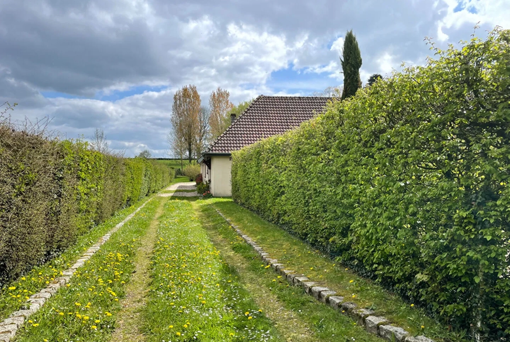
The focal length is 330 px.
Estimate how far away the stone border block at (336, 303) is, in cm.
460.9
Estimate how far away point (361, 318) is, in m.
4.13
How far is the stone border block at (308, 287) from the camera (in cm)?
524.6
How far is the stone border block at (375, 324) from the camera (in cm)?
390.2
